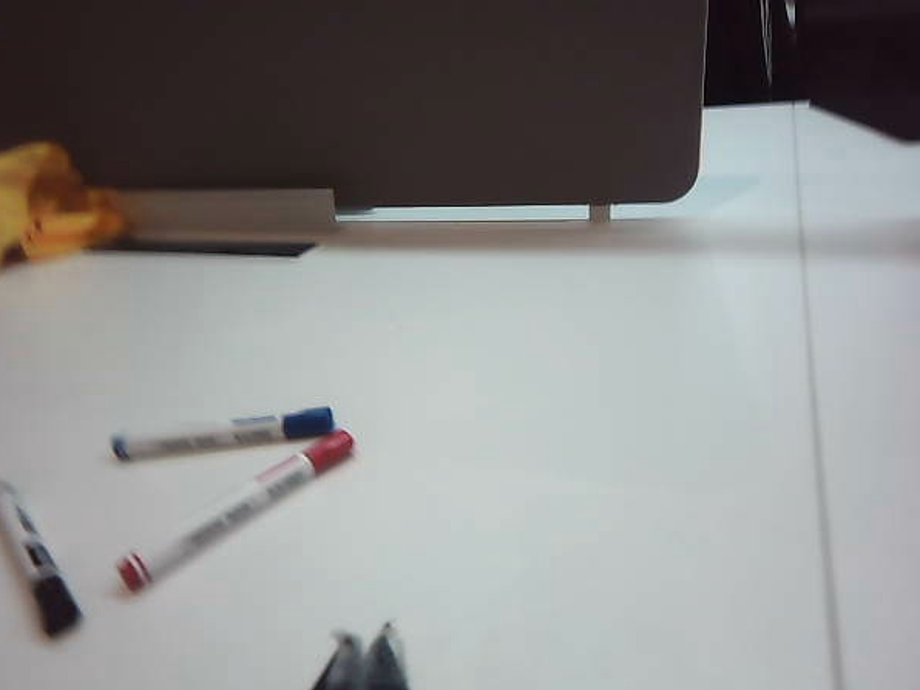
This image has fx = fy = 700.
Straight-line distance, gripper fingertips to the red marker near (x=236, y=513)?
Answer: The separation between the fingertips and the red marker near (x=236, y=513) measures 305 mm.
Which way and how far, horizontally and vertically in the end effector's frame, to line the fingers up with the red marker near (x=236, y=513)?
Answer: To line the gripper up with the red marker near (x=236, y=513) in its own frame, it should move 103 mm to the left and 185 mm down.
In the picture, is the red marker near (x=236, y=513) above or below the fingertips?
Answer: In the picture, the red marker near (x=236, y=513) is above the fingertips.
